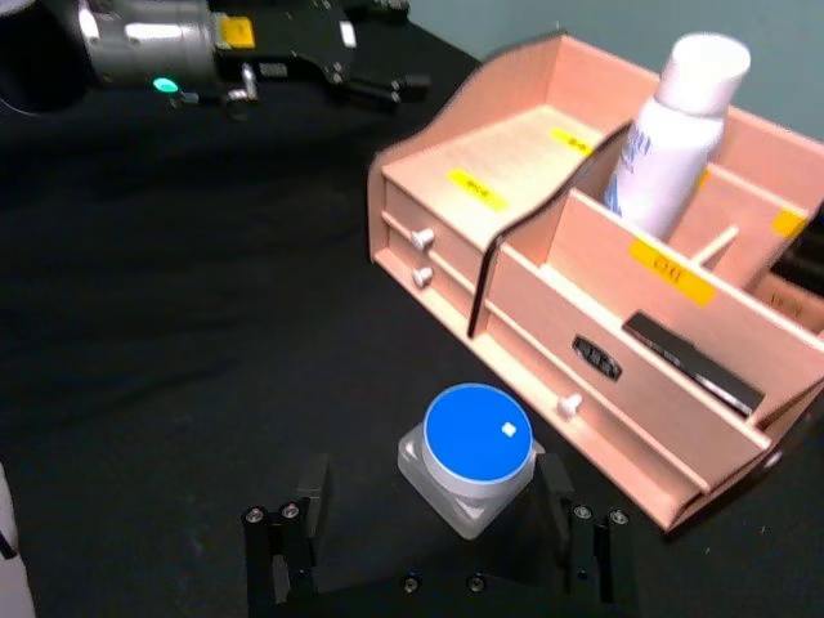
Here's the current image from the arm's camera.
<question>I'm about to grab the cap at (708, 65). How wide is it in m?</question>
<answer>0.034</answer>
<question>Give me the width of the blue lid, please. Answer in m.</question>
<answer>0.053</answer>
<question>What's the depth of the cap at (708, 65) in this frame in m?</question>
<answer>0.232</answer>
<question>I need the actual distance from the cap at (708, 65) to the blue lid at (477, 428), not the on-screen one. Answer in m.</question>
<answer>0.203</answer>
<question>What's the depth to the blue lid in m?</question>
<answer>0.252</answer>
